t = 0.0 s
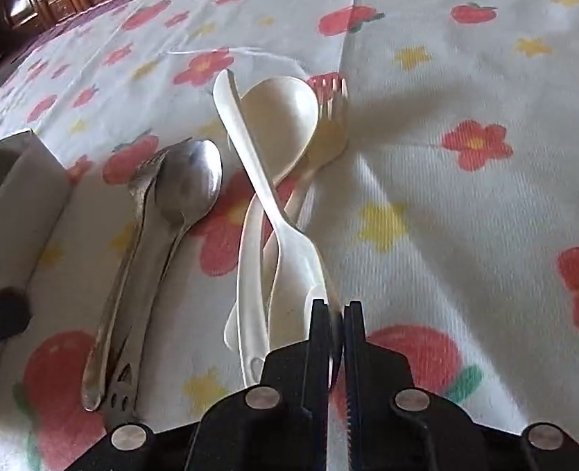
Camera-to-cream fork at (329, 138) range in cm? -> 21.6 centimeters
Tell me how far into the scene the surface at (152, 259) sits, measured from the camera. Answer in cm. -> 22.3 centimeters
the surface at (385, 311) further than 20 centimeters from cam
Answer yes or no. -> No
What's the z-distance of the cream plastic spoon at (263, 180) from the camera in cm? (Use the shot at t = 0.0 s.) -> 16.0 centimeters
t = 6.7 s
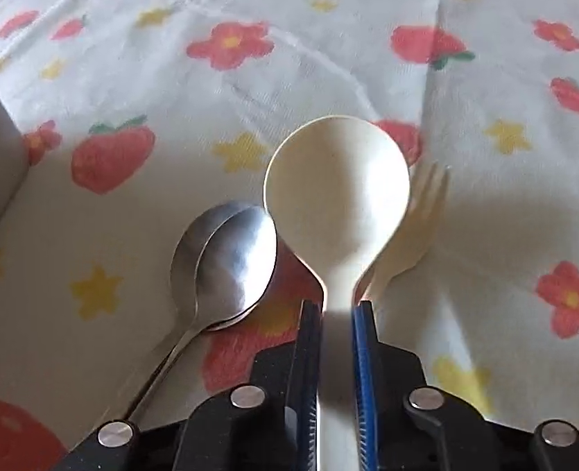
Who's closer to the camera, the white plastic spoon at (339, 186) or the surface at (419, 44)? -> The white plastic spoon at (339, 186)
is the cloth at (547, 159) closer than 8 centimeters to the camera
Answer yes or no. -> No
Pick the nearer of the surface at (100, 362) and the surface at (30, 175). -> The surface at (100, 362)
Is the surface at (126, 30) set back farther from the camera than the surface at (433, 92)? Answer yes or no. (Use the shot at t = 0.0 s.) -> Yes
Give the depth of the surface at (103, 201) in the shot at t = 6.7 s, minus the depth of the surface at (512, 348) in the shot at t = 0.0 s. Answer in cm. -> 5.9 centimeters
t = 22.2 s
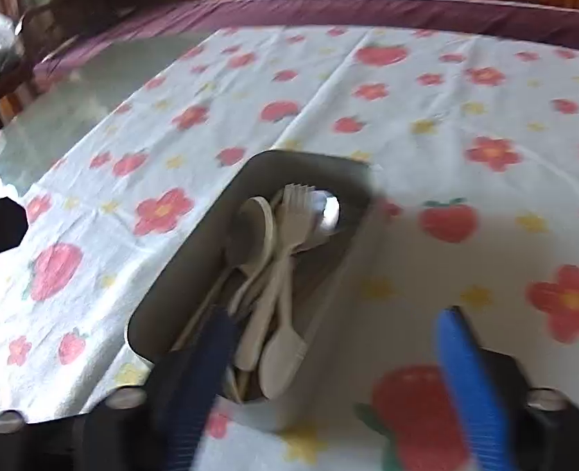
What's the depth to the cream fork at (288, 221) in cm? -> 33.0 centimeters
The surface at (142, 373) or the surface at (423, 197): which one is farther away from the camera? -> The surface at (423, 197)
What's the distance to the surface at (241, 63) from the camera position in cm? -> 65.2 centimeters
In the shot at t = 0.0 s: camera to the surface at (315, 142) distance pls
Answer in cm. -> 21.4 centimeters
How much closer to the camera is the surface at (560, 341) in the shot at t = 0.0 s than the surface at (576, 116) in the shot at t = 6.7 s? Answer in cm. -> 7.5 centimeters
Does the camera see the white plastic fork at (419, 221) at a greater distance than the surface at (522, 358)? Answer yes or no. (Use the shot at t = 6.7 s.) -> Yes
